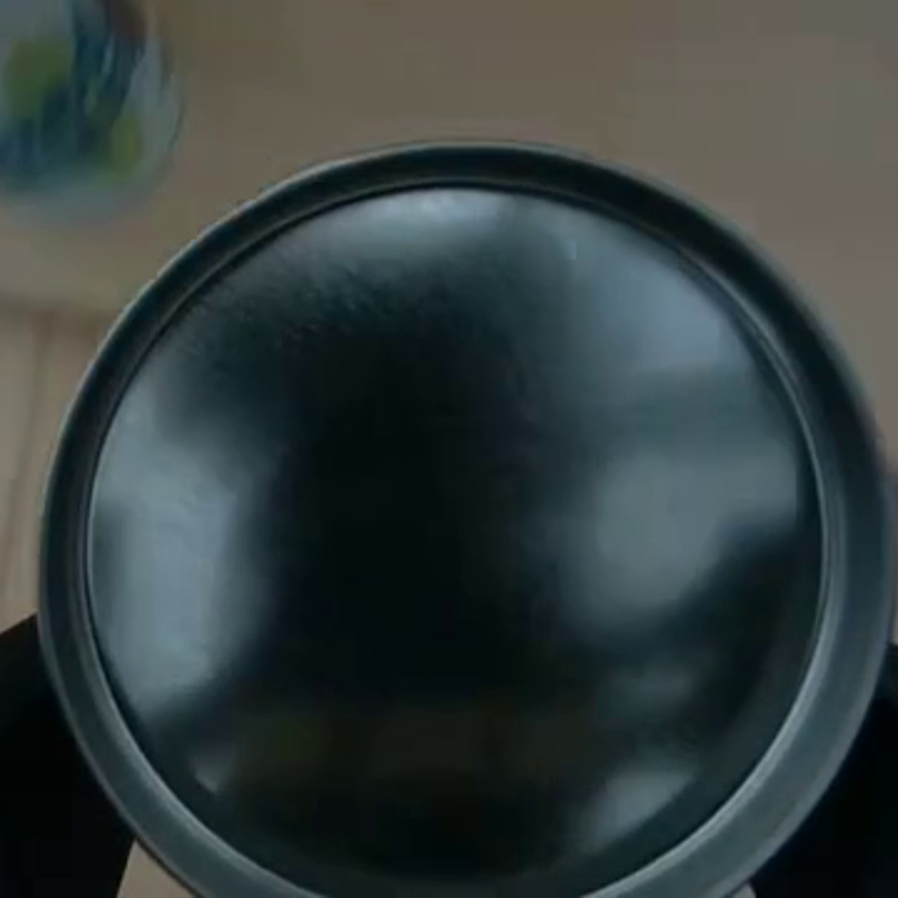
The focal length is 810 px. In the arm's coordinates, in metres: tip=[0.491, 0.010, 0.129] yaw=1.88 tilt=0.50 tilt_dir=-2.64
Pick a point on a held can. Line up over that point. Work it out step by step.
Held can: pixel (457, 522)
Going straight down, the gripper lands at: (437, 598)
Gap right in the image ≈ 0.002 m
Gap up in the image ≈ 0.008 m
Image right, in the arm's axes = (cos(yaw), sin(yaw)) = (cos(1.88), sin(1.88)) = (-0.304, 0.953)
Image up, in the arm's axes = (-sin(yaw), cos(yaw)) = (-0.953, -0.304)
Move = gap right × image right + gap up × image up = 0.002 × (-0.304, 0.953) + 0.008 × (-0.953, -0.304) = (-0.008, -0.001) m
New position = tip + move = (0.491, 0.010) + (-0.008, -0.001) = (0.483, 0.009) m
Distance to move = √((-0.008)² + (-0.001)²) = 0.008 m
Already lined up (within 0.02 m)? 0.008 < 0.02, so yes
